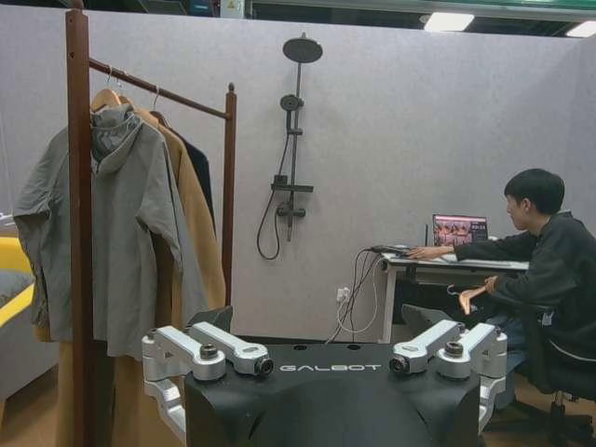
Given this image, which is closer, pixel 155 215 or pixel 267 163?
pixel 155 215

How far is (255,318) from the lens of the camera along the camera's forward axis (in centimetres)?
252.8

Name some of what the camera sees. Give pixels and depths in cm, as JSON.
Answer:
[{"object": "tan coat", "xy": [191, 224], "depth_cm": 98.7}, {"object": "garment", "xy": [200, 168], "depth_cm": 109.6}, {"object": "rack", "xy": [79, 234], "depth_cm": 95.8}, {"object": "grey jacket", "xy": [116, 242], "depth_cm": 96.5}]

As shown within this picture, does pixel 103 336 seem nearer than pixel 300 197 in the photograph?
Yes

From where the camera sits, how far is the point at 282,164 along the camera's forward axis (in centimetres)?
241.8

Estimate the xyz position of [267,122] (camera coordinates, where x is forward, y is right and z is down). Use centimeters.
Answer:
(239.7, -20.8, -69.0)

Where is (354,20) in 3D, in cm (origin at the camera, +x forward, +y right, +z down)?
(502.2, 75.4, -286.5)

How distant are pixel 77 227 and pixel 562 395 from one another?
203.8 cm

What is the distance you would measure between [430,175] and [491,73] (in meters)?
0.756

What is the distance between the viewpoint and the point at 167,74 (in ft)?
7.785

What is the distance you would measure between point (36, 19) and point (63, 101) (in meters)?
0.505

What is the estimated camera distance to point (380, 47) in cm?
234.4

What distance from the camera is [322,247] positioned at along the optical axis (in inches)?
97.51

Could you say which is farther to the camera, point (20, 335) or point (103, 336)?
point (20, 335)

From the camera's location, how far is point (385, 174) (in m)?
2.426

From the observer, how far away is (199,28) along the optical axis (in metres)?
2.341

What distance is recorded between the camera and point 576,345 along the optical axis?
136.5cm

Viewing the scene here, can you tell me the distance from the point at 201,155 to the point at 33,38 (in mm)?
2130
